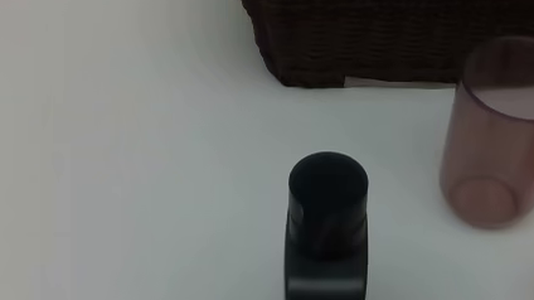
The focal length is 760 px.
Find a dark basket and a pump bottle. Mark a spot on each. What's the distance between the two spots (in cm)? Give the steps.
Dark basket: pixel (440, 17), depth ~ 47.6 cm
Pump bottle: pixel (325, 274), depth ~ 29.7 cm
Offset in the image plane ~ 16.6 cm
Depth offset = 47.6 - 29.7 = 17.9 cm
Straight-line distance = sqrt(offset in the image plane**2 + depth offset**2) = sqrt(16.6**2 + 17.9**2) = 24.4 cm
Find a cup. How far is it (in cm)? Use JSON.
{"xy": [514, 131], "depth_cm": 38.7}
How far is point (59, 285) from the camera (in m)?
0.424
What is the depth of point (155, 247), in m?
0.445
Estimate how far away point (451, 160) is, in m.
0.443
